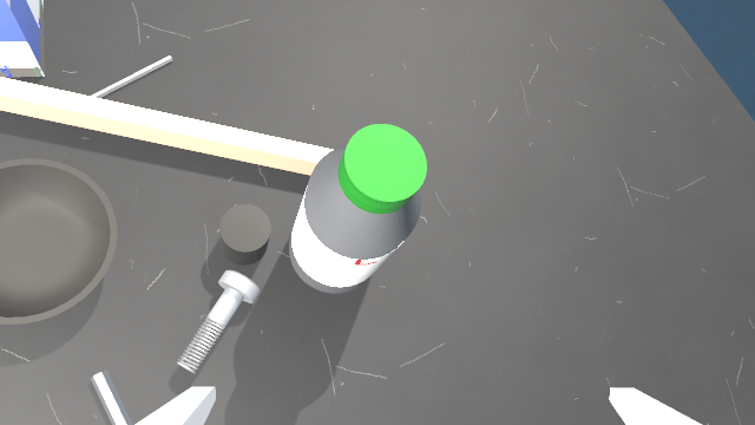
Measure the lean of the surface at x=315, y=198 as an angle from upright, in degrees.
25 degrees

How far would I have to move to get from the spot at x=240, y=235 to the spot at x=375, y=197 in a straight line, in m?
0.10 m

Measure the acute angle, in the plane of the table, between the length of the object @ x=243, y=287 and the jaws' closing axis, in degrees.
62 degrees

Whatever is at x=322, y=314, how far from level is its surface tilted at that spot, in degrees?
0 degrees

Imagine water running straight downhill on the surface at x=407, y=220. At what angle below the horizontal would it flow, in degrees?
65 degrees

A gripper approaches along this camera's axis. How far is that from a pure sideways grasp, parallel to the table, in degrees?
66 degrees

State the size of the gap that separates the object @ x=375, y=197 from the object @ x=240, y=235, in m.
0.01 m

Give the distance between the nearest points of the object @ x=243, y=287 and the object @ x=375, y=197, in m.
0.02 m

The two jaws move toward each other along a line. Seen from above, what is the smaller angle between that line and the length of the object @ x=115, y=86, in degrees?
40 degrees

